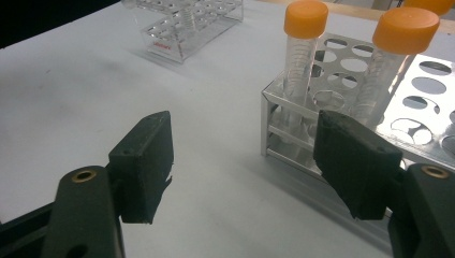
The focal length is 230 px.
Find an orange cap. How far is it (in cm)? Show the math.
Pixel: (307, 12)
Edge pixels: (285, 19), (325, 19)
Size in pixels = 325 - 285 = 40 px
Actual size ~ 1.9 cm
Depth = focal length * actual size / size in pixels = 230 * 1.9 / 40 = 10.9 cm
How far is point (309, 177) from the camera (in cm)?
19.4
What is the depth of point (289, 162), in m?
0.20
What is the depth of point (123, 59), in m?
0.35
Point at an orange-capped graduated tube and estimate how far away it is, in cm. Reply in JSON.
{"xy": [408, 24], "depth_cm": 9.1}
